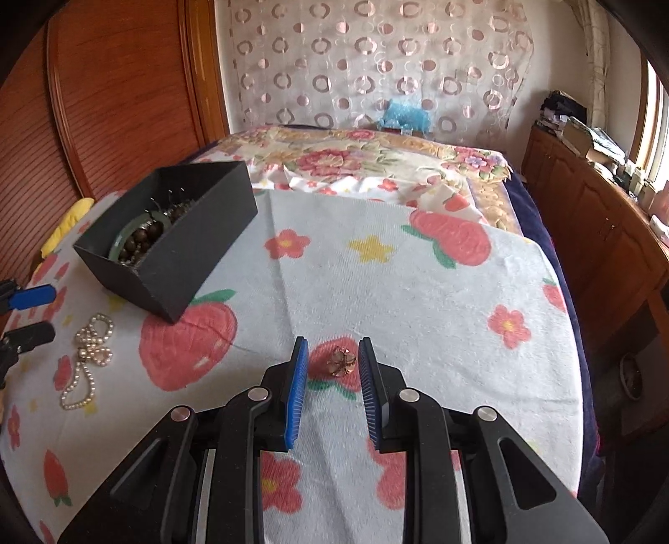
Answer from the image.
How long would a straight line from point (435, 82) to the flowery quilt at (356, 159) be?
115.4 centimetres
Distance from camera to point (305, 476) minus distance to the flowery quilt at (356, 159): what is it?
-85.9 centimetres
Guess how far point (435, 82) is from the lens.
129.7 centimetres
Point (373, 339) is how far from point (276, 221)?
13.5 centimetres
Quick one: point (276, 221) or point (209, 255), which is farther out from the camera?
Point (276, 221)
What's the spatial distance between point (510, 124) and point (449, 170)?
114.2 centimetres
